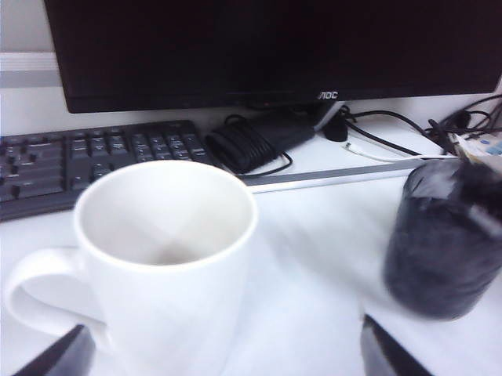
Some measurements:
- Please identify which of the white cup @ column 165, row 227 and the keyboard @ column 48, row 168 is closest to the gripper fingertips.
- The answer is the white cup.
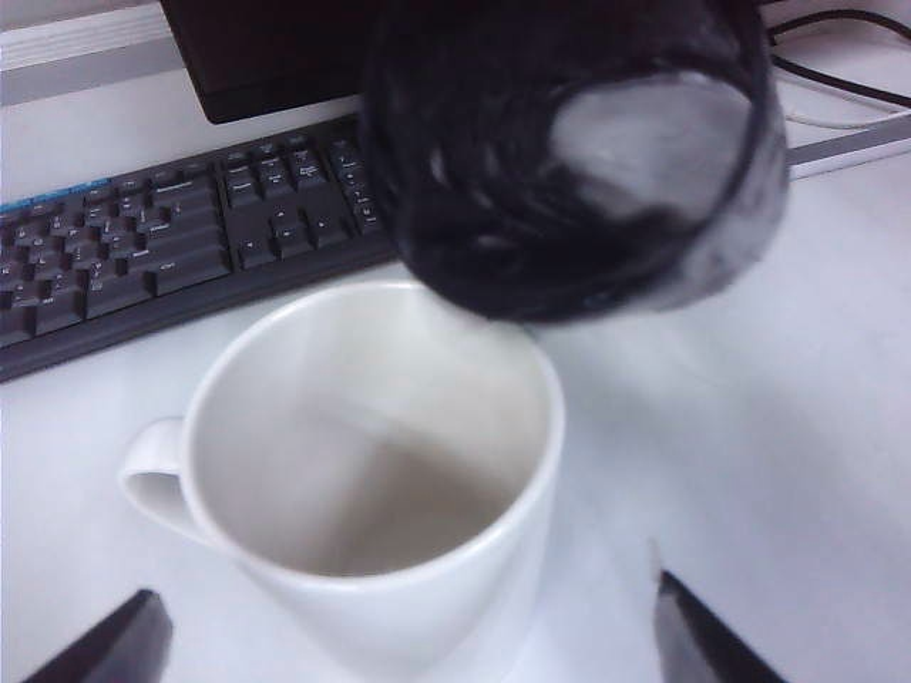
- Please identify which of the keyboard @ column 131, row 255 and the white cup is closest to the gripper fingertips.
- The answer is the white cup.
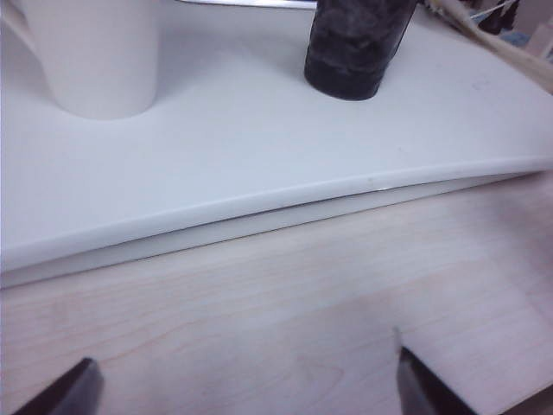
- Please identify which of the black cup @ column 356, row 34 and the white cup @ column 95, row 47 is closest to the gripper fingertips.
- The answer is the white cup.
